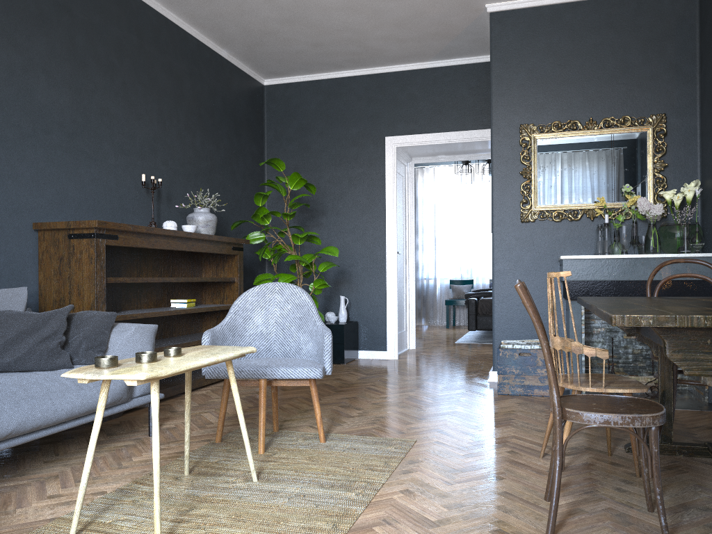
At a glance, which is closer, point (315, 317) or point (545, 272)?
point (315, 317)

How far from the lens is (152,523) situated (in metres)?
2.08

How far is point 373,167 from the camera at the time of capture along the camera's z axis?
6.38m

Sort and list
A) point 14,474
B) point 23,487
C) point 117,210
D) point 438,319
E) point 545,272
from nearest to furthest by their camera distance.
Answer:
point 23,487, point 14,474, point 117,210, point 545,272, point 438,319

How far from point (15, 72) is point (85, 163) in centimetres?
70

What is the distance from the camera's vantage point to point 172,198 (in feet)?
16.5

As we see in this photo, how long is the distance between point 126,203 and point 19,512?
2690 millimetres

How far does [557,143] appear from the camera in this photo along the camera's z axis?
15.6ft

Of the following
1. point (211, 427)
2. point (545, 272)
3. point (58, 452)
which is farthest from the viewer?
point (545, 272)

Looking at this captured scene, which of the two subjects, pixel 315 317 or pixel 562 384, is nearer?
pixel 562 384

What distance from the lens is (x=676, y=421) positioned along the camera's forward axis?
352cm

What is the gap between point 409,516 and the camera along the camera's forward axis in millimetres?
2131

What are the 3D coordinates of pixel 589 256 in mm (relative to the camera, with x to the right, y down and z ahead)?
(1571, -134, 4140)

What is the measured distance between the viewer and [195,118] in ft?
17.7

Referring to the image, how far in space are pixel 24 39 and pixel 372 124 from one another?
11.5 ft

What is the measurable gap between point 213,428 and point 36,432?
1091 millimetres

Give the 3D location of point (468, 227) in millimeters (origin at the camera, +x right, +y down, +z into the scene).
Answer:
(1931, -845, 10604)

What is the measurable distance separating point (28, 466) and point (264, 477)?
1.10 m

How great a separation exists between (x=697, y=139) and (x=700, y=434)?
235 centimetres

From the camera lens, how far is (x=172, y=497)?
2331mm

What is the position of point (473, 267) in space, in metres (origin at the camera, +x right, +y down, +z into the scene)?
(2.02, -0.16, 10.58)

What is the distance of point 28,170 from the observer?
142 inches

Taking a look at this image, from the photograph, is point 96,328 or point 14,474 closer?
point 14,474
